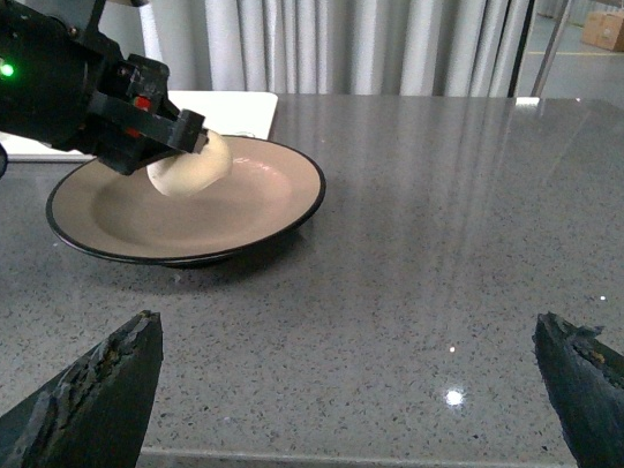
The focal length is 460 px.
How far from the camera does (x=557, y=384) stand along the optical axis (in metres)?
0.093

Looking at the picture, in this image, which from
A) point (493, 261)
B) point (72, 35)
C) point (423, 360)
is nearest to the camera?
point (72, 35)

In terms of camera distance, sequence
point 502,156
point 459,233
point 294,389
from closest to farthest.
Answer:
point 294,389 < point 459,233 < point 502,156

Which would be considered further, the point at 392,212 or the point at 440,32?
the point at 440,32

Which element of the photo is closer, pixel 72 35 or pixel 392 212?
pixel 72 35

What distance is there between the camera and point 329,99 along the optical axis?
29.56 inches

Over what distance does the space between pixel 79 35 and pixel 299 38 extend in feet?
1.877

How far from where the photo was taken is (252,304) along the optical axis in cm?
32.5

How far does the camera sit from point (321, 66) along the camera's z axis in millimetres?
766

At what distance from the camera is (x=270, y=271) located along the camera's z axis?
0.358m

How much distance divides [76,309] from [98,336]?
0.117 ft

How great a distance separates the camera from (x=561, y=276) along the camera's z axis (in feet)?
1.182

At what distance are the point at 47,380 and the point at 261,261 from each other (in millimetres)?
167

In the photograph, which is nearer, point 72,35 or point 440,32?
point 72,35

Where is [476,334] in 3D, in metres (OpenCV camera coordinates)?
(0.108, 0.066, 0.305)

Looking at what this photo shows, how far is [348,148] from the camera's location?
57.9cm

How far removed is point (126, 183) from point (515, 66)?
67.1 centimetres

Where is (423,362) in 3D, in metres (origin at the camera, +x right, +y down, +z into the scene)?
(0.068, 0.079, 0.284)

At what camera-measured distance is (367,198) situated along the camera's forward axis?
46.3 cm

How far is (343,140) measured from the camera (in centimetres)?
60.2

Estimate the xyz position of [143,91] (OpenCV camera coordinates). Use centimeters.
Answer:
(-9.7, -8.2, 25.9)

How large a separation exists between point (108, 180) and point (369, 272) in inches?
9.45

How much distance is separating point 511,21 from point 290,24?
0.355 m
